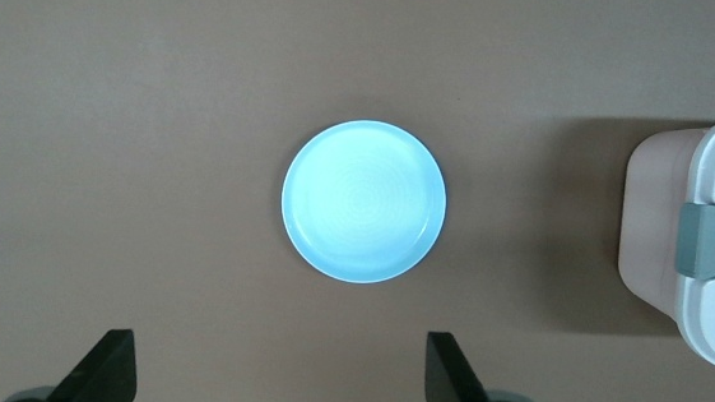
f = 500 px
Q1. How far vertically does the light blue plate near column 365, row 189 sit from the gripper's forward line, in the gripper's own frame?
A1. 7 mm up

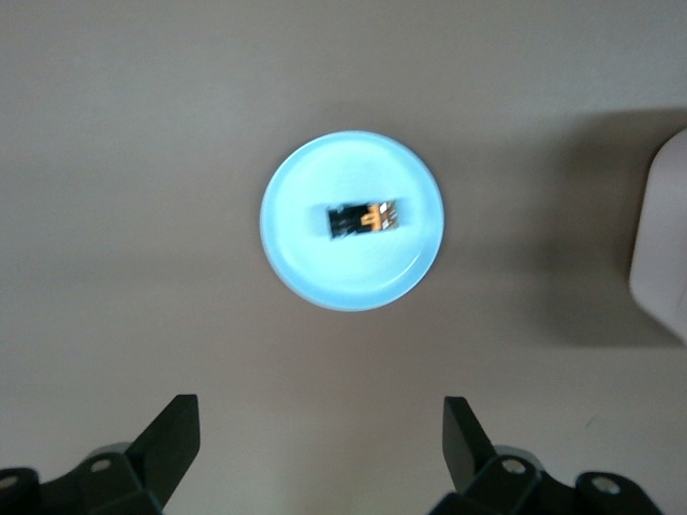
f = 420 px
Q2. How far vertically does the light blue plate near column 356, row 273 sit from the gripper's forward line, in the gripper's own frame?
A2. 24 mm up

